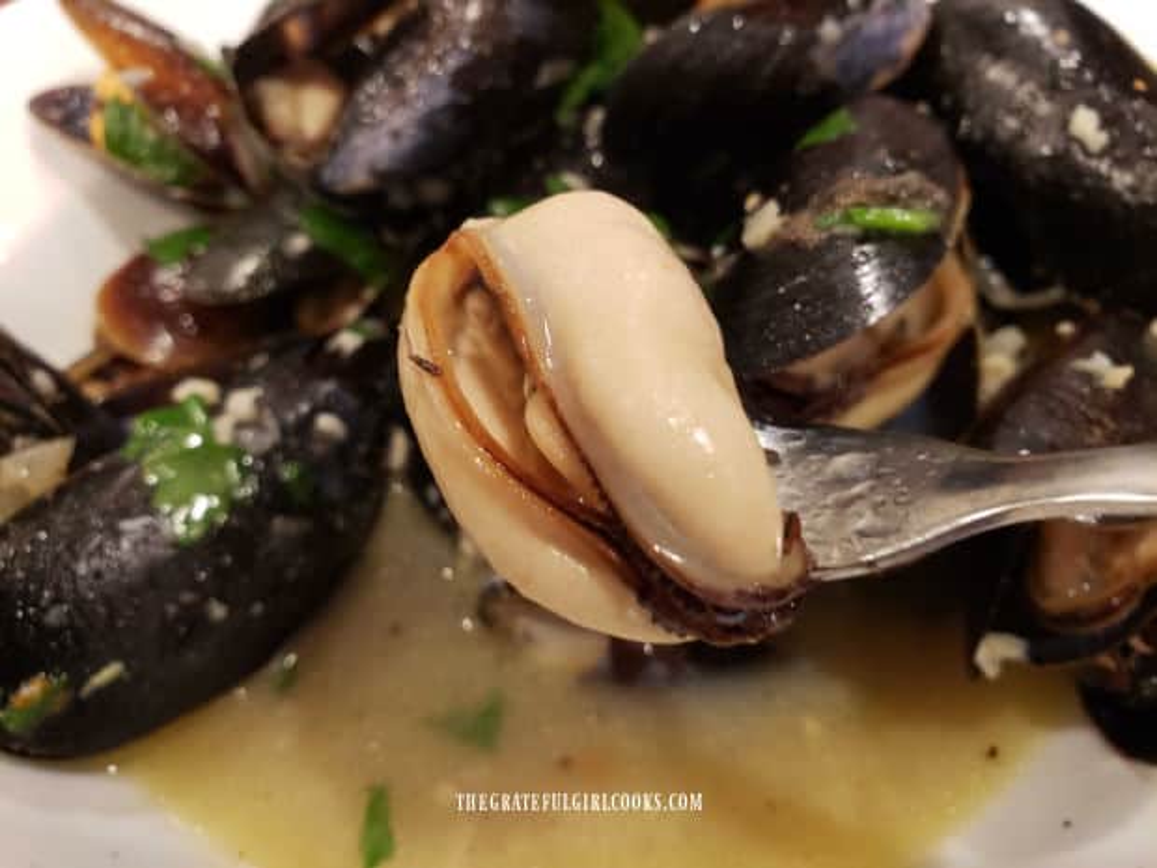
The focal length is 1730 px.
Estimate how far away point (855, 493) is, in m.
0.168
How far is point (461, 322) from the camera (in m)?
0.173
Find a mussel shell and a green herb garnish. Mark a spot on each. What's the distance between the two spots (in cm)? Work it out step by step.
Mussel shell: at (842, 266), depth ~ 19.6 cm
Green herb garnish: at (189, 467), depth ~ 20.6 cm
Gap in the image plane ~ 8.0 cm
Depth gap = 20.6 - 19.6 = 1.0 cm
Straight-line distance = sqrt(gap in the image plane**2 + depth gap**2) = sqrt(8.0**2 + 1.0**2) = 8.1 cm
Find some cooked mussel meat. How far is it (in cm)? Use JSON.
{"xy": [594, 428], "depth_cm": 16.1}
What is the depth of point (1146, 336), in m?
0.203
